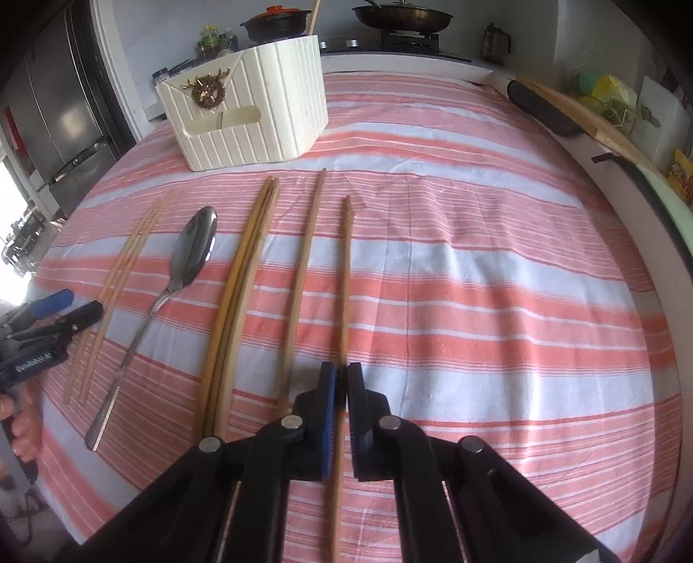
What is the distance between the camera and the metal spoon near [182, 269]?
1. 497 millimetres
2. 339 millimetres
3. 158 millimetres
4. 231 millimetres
3

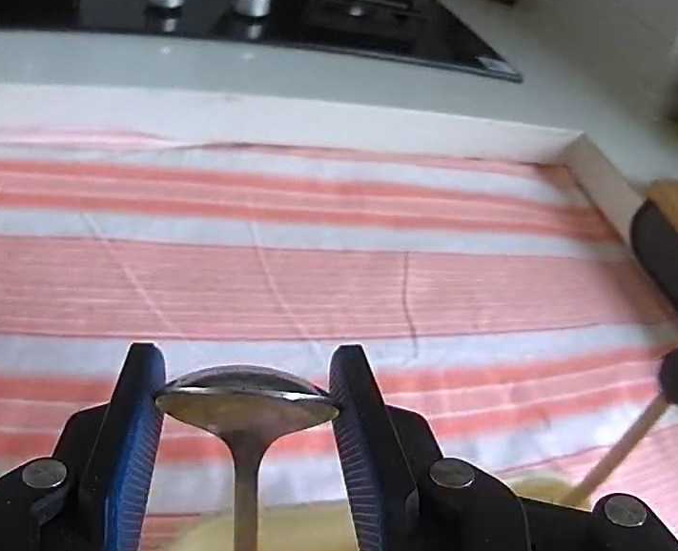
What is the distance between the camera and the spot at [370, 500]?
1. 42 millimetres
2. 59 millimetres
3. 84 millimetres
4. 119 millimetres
3

